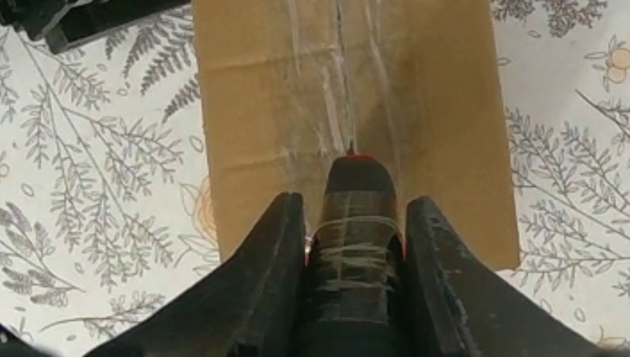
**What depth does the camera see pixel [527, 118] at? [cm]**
35.1 cm.

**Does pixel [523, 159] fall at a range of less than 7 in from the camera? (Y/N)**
N.

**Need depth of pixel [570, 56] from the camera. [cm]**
34.7 cm.

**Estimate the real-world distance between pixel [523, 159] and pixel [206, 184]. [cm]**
15.1 cm.

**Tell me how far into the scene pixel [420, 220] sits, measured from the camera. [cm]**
13.3 cm.

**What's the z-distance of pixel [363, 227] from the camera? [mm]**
132 mm.

